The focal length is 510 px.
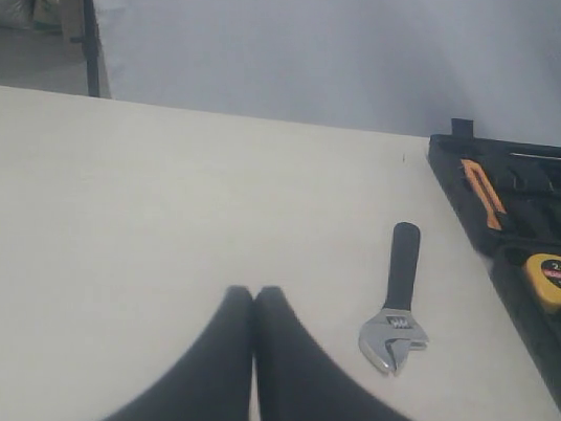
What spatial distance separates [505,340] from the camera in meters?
0.37

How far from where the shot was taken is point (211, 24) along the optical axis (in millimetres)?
775

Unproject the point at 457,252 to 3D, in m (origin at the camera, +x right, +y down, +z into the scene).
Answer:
(0.148, 0.035, 0.441)

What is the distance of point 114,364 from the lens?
0.34 m

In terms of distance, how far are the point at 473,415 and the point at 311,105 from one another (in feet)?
1.86

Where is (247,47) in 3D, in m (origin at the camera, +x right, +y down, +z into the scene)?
(-0.050, -0.248, 0.779)

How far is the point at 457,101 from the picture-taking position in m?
0.74

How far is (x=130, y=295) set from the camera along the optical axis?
0.38 metres

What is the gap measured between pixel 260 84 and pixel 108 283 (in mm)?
496

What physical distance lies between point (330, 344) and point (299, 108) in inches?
20.49

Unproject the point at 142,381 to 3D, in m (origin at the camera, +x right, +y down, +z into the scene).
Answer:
(-0.088, 0.109, 0.329)

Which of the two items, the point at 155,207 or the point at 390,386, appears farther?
the point at 155,207

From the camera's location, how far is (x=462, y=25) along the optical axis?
697mm

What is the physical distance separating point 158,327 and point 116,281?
0.06 meters

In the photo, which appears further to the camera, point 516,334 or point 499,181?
point 499,181

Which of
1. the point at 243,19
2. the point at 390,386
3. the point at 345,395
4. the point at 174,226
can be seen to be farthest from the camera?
the point at 243,19

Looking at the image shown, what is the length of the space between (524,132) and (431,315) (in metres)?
0.46

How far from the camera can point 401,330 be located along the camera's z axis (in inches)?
14.39

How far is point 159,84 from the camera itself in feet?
2.75

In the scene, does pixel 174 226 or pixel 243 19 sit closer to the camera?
pixel 174 226

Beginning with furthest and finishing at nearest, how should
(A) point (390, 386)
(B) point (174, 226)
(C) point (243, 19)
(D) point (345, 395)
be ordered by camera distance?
(C) point (243, 19) > (B) point (174, 226) > (A) point (390, 386) > (D) point (345, 395)

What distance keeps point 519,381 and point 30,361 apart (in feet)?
1.04

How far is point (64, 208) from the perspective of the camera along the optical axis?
1.489ft
